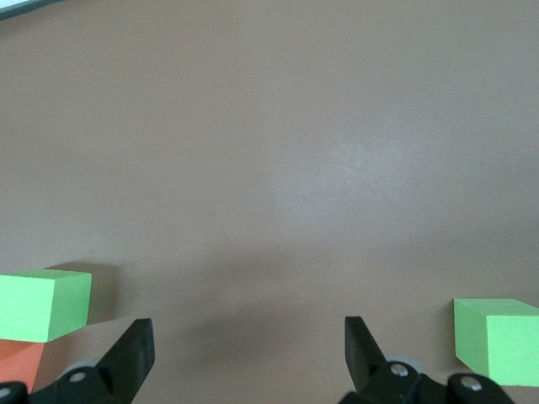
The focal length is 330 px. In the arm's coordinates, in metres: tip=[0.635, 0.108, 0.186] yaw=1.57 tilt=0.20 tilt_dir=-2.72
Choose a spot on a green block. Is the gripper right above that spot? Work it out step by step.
Green block: at (44, 302)
Where the gripper would land: (274, 270)
Offset right in the picture: about -0.215 m
Offset up in the picture: about -0.022 m
Picture right, in the arm's axes = (cos(yaw), sin(yaw)) = (cos(1.57), sin(1.57)) = (0.001, 1.000)
Picture up, in the arm's axes = (-sin(yaw), cos(yaw)) = (-1.000, 0.001)
Move = offset right * picture right + offset up * picture up = -0.215 * (0.001, 1.000) + (-0.022) * (-1.000, 0.001) = (0.022, -0.215) m
New position = tip + move = (0.635, 0.108) + (0.022, -0.215) = (0.657, -0.107) m
Distance to move = sqrt(0.022^2 + (-0.215)^2) = 0.216 m
Lined up (within 0.02 m)? 0.216 >= 0.02, so no
